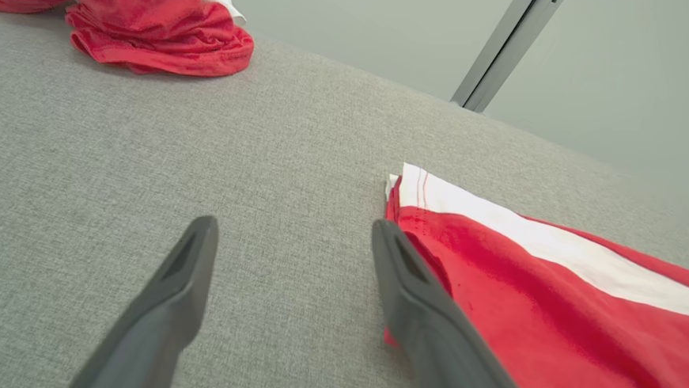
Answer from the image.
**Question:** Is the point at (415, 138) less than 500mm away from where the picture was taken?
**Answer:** Yes.

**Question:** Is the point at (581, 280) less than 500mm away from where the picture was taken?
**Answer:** Yes.

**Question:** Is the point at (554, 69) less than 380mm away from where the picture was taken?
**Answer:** No.

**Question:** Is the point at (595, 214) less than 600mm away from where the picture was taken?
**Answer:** Yes.

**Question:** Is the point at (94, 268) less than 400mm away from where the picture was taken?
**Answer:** Yes.

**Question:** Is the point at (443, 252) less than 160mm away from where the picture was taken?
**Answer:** No.

